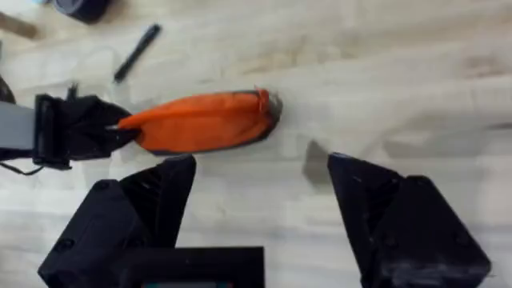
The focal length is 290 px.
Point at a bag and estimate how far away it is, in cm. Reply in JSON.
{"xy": [216, 121], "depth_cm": 37.8}
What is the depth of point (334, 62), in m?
0.397
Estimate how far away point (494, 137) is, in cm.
32.7
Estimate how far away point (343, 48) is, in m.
0.393
